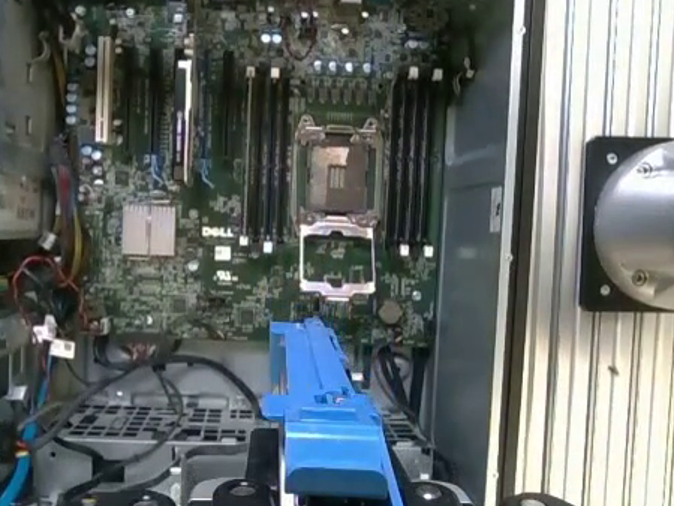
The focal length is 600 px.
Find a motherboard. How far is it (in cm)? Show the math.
Location: (256, 139)
Edge pixels: (79, 159), (441, 171)
Size in the image = sqrt((441 - 79)**2 + (171 - 159)**2) = 362 px
Physical size ~ 31.0 cm
Distance from the camera = focal length * physical size / size in the image = 600 * 31.0 / 362 = 51.4 cm
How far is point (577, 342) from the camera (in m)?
0.559
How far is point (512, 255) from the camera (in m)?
0.372
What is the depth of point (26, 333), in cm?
44.8
